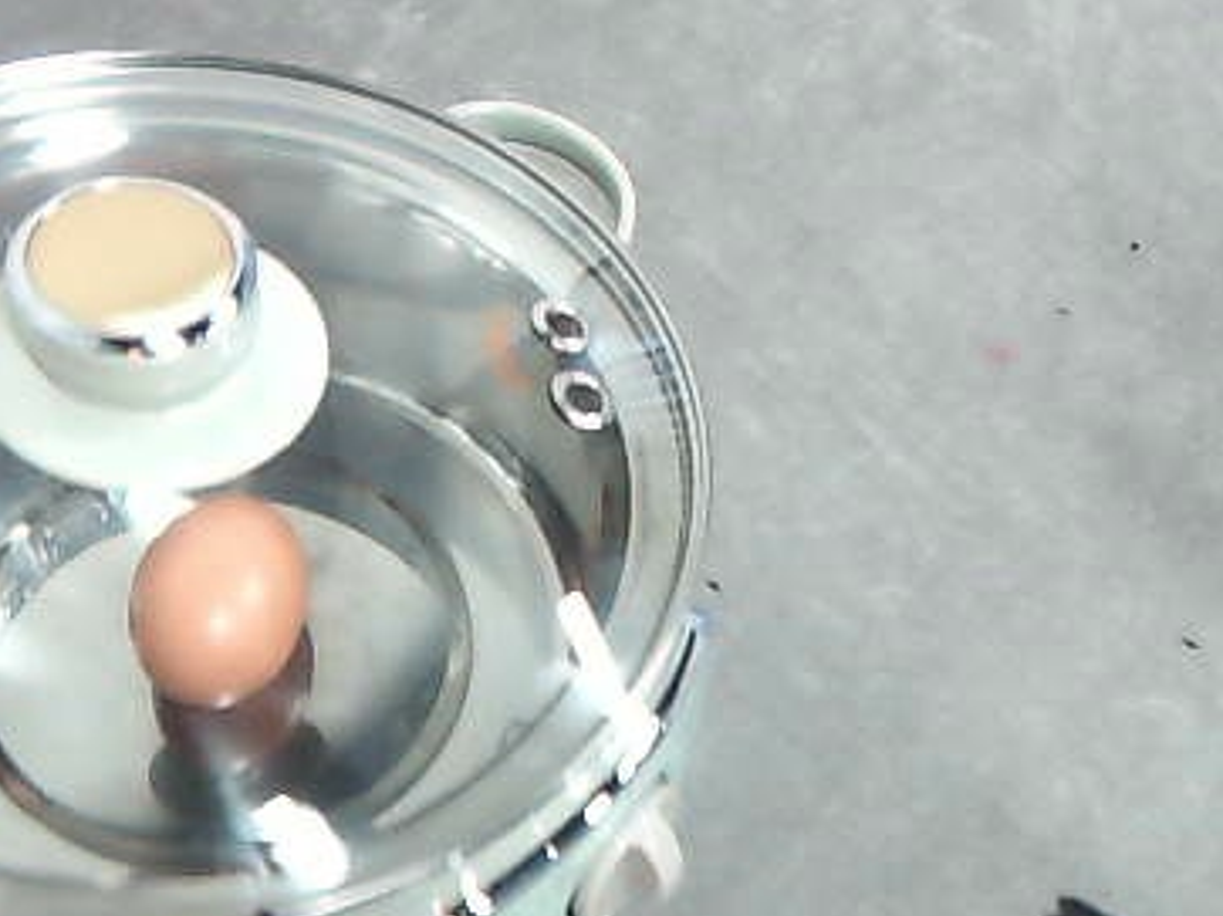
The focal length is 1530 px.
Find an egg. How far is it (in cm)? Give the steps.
Position in the image: (224, 576)
Edge pixels: (140, 656), (303, 547)
Apparent size = √((303 − 140)² + (656 − 547)²) = 196 px
Actual size ≈ 4.8 cm
Depth = focal length × actual size / apparent size = 1530 × 4.8 / 196 = 37.5 cm
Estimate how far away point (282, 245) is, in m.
0.417
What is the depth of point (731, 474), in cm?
53.0
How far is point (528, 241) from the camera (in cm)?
40.3
